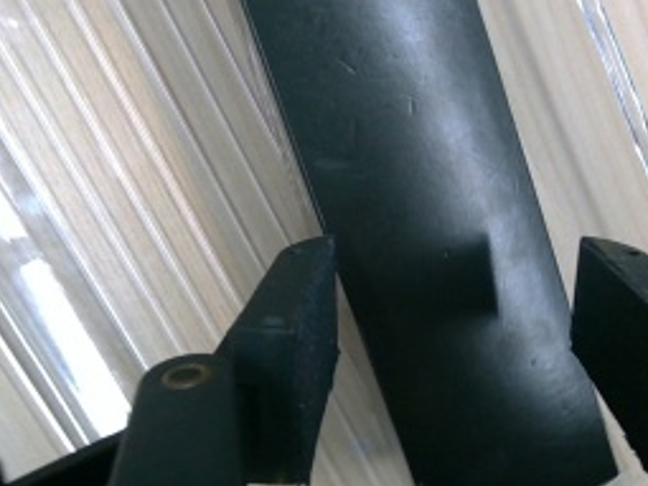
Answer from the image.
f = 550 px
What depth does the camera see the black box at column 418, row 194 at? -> 120 mm.
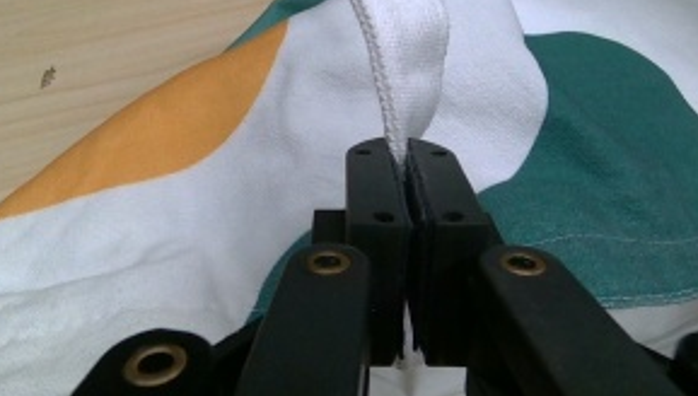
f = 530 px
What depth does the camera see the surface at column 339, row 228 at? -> 93 mm.
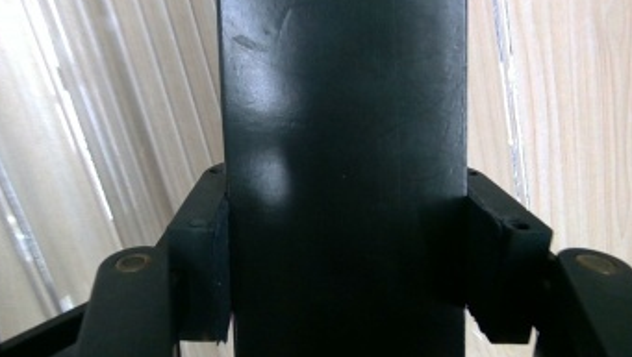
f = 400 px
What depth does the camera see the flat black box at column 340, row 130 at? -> 80 mm.
